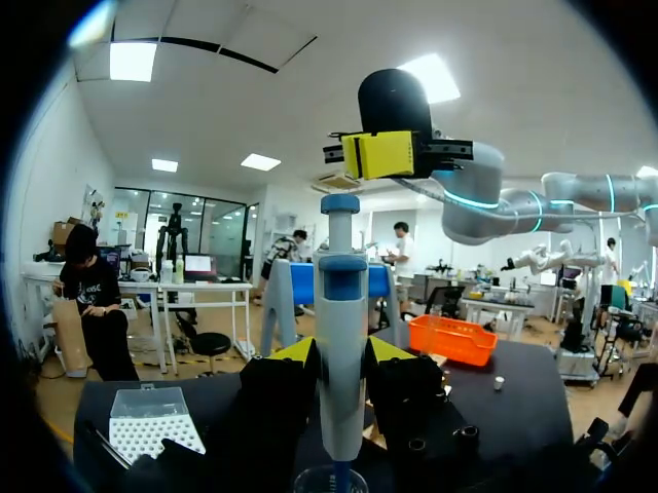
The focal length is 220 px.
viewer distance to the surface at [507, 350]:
55 cm.
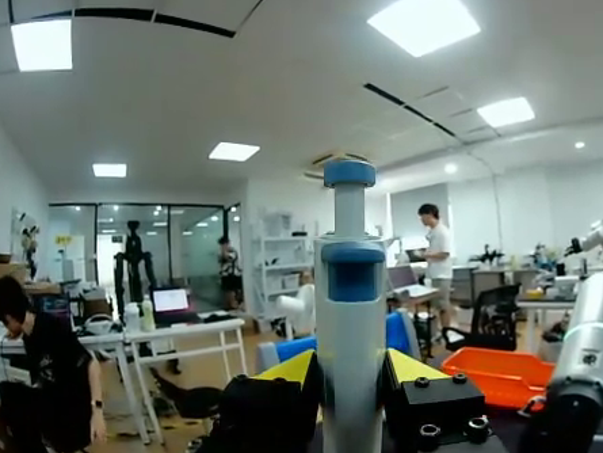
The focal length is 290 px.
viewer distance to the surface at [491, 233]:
439 cm.
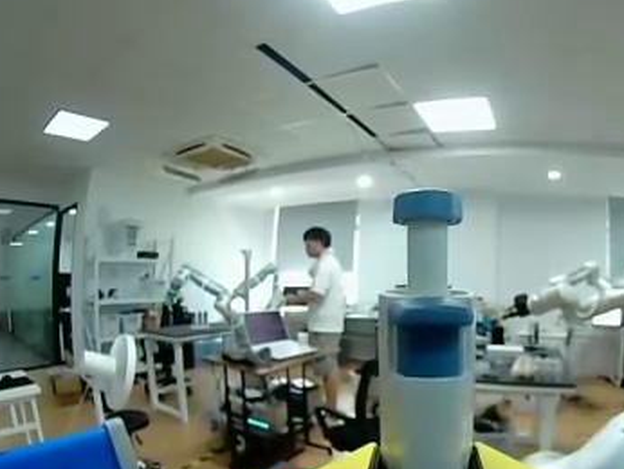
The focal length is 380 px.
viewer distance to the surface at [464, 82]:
244 cm.
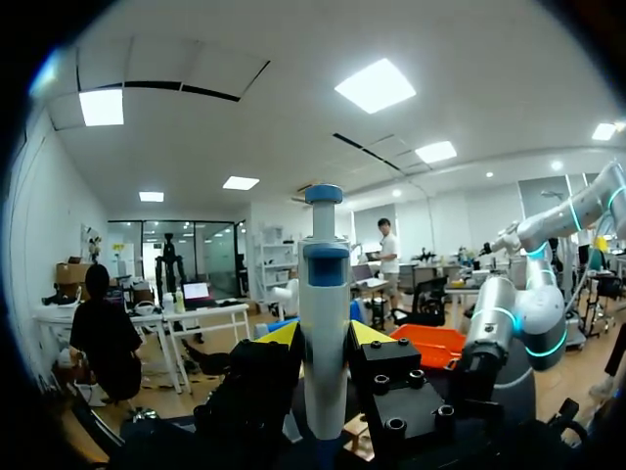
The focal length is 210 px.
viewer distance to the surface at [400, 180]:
388 cm.
